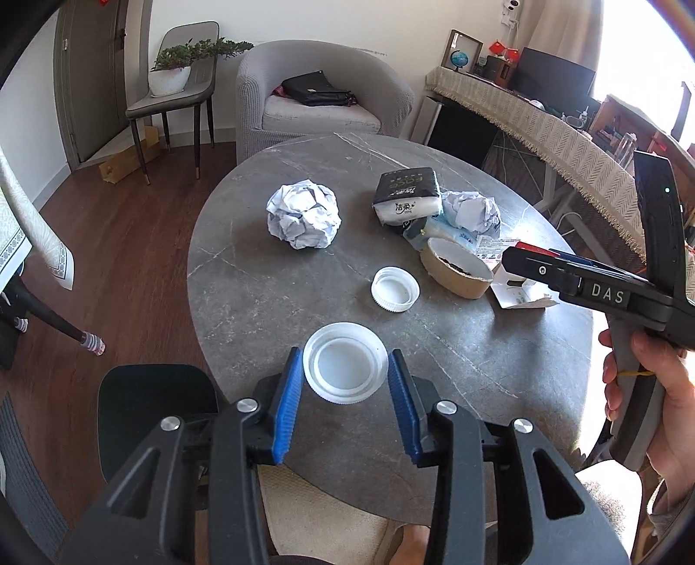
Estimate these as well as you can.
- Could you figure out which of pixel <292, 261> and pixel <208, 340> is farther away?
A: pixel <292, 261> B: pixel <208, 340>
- A: pixel <292, 261>
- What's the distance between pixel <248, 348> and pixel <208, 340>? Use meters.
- 0.024 metres
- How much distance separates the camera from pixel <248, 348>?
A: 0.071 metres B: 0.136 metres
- B: 0.136 metres
